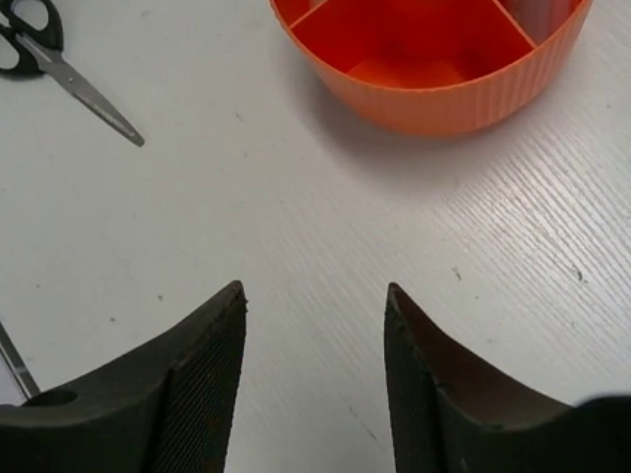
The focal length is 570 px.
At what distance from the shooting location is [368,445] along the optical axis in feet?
1.014

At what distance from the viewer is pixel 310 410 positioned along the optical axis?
0.320 metres

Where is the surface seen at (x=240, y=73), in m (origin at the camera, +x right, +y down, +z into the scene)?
(-0.047, -0.102, 0.358)

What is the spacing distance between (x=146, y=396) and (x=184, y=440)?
16 mm

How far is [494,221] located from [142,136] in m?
0.225

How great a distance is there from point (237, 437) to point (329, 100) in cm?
20.4

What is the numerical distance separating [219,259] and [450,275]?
13.6cm

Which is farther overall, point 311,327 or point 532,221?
point 311,327

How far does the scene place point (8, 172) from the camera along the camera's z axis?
0.397 metres

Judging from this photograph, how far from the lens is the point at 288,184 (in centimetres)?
34.0

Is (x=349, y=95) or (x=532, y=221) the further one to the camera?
(x=532, y=221)

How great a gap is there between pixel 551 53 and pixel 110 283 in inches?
11.16

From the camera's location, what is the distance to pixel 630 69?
11.62 inches

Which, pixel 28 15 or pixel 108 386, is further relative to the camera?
pixel 28 15

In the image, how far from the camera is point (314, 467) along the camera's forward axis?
1.035 ft

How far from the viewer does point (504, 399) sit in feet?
0.250

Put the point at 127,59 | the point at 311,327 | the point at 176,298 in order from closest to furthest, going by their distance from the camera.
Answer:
the point at 311,327
the point at 176,298
the point at 127,59

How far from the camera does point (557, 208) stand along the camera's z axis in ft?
0.974

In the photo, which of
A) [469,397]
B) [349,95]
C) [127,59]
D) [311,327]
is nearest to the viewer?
[469,397]

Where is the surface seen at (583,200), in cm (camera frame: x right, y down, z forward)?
(14.1, -1.9, 29.4)

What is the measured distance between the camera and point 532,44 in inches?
8.70

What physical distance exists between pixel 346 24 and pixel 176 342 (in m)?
0.210

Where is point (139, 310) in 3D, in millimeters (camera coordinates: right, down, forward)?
(-108, 45, 357)
